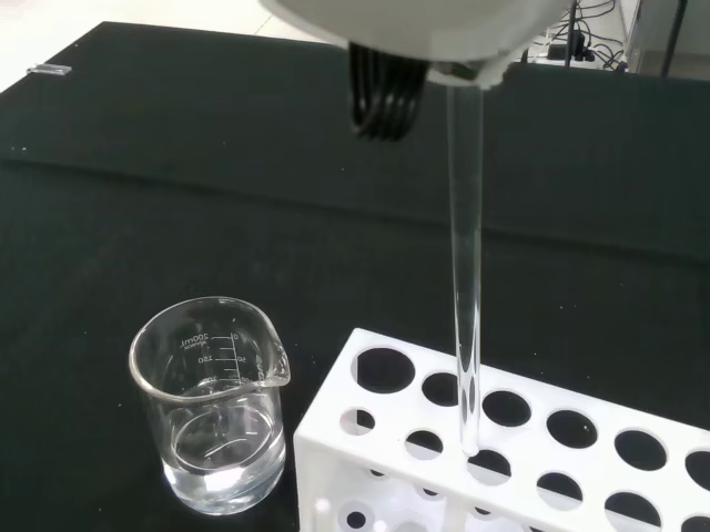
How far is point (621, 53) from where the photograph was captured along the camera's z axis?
2.690m

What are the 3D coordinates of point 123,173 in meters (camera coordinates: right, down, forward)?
(-0.211, -0.085, 0.615)

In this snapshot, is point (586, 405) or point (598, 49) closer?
point (586, 405)

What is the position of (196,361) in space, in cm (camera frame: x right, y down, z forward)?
(-8.8, 5.2, 36.9)

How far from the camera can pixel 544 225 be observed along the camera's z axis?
560 millimetres

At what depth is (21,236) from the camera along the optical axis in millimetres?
543

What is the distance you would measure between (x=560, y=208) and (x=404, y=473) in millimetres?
358

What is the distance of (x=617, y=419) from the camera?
30.4 centimetres

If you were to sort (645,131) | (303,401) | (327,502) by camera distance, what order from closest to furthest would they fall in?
(327,502), (303,401), (645,131)

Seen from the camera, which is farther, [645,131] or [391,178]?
[645,131]

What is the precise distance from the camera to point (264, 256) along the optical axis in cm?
52.8

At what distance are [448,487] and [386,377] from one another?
0.248 ft

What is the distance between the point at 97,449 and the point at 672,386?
353mm

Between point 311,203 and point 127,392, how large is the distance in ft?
0.759

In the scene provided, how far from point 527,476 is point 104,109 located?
0.596m

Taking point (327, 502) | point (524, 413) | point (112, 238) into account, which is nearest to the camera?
point (327, 502)

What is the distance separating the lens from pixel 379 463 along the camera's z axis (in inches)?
11.31

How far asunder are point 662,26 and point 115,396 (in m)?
2.268

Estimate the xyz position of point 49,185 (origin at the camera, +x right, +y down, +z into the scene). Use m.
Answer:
(-0.271, -0.072, 0.600)

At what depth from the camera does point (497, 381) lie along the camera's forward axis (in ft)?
1.059

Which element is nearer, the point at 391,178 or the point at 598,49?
the point at 391,178

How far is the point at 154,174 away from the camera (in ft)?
2.018

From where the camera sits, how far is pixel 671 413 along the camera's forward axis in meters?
0.416
